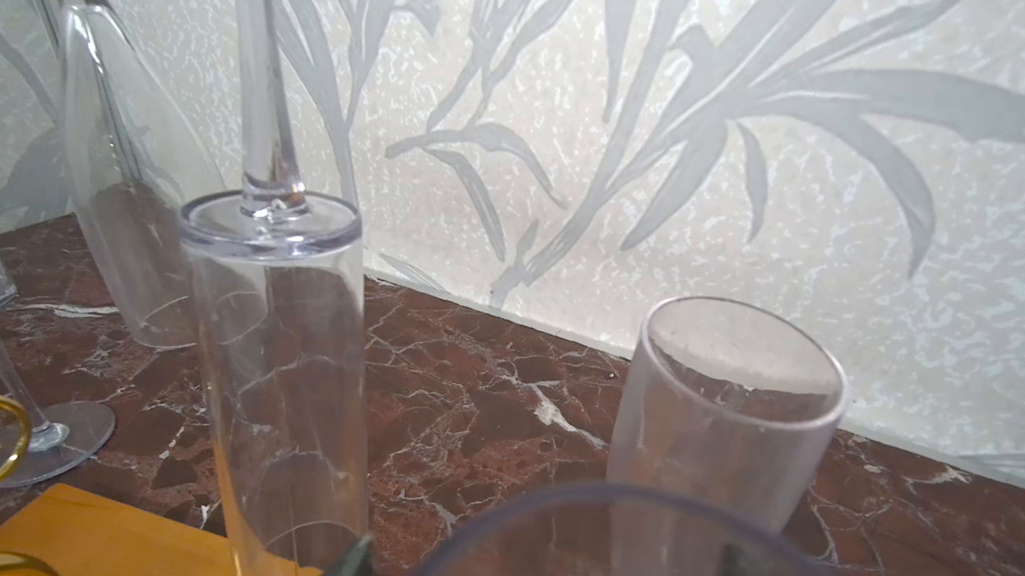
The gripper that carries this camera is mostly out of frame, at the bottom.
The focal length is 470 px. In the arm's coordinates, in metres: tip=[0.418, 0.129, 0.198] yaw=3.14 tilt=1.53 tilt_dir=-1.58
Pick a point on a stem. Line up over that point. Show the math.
Stem: at (50, 433)
Where the gripper would land: below the image
Gap right in the image ~ -0.319 m
Gap up in the image ~ 0.186 m
Image right, in the arm's axes = (cos(yaw), sin(yaw)) = (cos(3.14), sin(3.14)) = (-1.000, 0.002)
Image up, in the arm's axes = (-sin(yaw), cos(yaw)) = (-0.002, -1.000)
Move = gap right * image right + gap up * image up = -0.319 * (-1.000, 0.002) + 0.186 * (-0.002, -1.000) = (0.319, -0.187) m
Target = tip + move = (0.418, 0.129) + (0.319, -0.187) = (0.737, -0.058) m
Length of the move = sqrt(0.319**2 + (-0.187)**2) = 0.370 m
Lined up before the move (within 0.02 m)? 0.370 >= 0.02, so no
